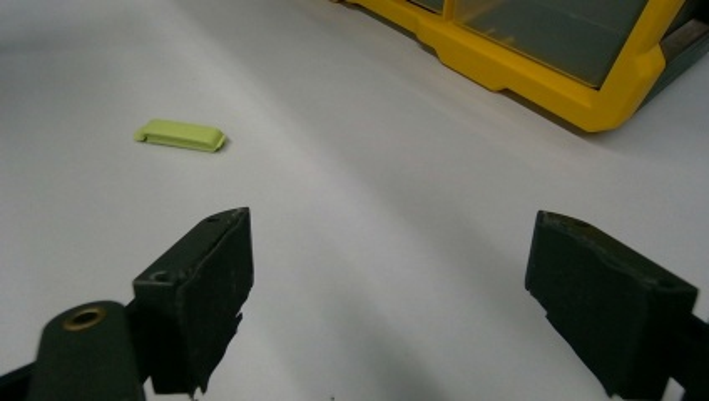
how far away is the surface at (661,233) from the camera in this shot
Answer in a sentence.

In camera coordinates, the surface at (661,233) has a depth of 17.2cm.

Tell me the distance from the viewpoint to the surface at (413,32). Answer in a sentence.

The surface at (413,32) appears at a camera distance of 28.5cm.

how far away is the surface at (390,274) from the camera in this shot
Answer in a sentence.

Measured from the camera, the surface at (390,274) is 17.3cm away.

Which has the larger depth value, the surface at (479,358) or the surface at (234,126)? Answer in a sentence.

Looking at the surface at (479,358) and the surface at (234,126), the one further back is the surface at (234,126).

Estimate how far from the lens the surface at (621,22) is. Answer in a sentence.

The camera is separated from the surface at (621,22) by 18.1cm.

